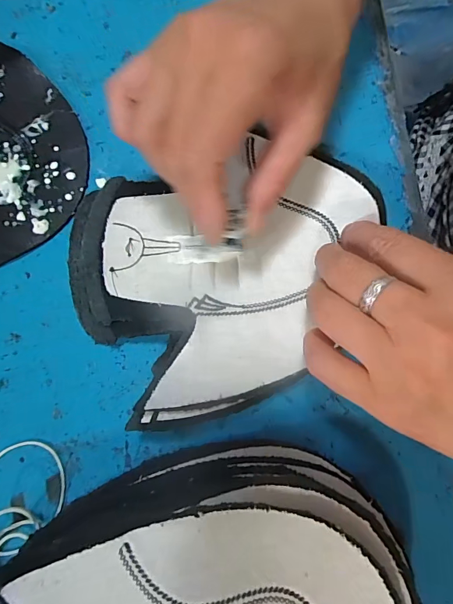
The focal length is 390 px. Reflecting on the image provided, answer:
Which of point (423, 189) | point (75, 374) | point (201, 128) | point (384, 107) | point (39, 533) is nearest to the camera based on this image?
point (201, 128)

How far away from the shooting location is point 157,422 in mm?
191

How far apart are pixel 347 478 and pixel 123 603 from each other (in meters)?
0.117

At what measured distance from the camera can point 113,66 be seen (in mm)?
259

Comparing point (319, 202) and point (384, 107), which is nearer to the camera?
point (319, 202)

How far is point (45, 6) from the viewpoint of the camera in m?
0.269

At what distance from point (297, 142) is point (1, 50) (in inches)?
8.70

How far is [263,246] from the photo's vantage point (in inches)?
8.67

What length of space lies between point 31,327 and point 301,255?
0.164 m

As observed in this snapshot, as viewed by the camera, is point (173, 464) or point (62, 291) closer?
point (173, 464)

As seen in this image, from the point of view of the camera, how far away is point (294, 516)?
16.9 centimetres

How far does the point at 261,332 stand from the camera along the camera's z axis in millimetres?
212

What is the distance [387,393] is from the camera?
0.151 meters

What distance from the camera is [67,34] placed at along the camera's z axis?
0.870ft

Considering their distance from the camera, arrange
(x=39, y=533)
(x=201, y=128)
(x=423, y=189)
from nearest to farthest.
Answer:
1. (x=201, y=128)
2. (x=39, y=533)
3. (x=423, y=189)

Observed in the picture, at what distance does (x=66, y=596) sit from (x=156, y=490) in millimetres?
53

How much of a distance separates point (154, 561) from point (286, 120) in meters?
0.200

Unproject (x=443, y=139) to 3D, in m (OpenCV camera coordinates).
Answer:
(0.168, -0.126, 0.299)

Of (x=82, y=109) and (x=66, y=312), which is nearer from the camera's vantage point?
(x=66, y=312)

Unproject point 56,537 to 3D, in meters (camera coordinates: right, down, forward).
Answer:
(-0.079, 0.109, 0.179)

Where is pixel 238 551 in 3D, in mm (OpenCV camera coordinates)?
(5, 107, 165)

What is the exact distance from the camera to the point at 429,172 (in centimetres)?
29.5
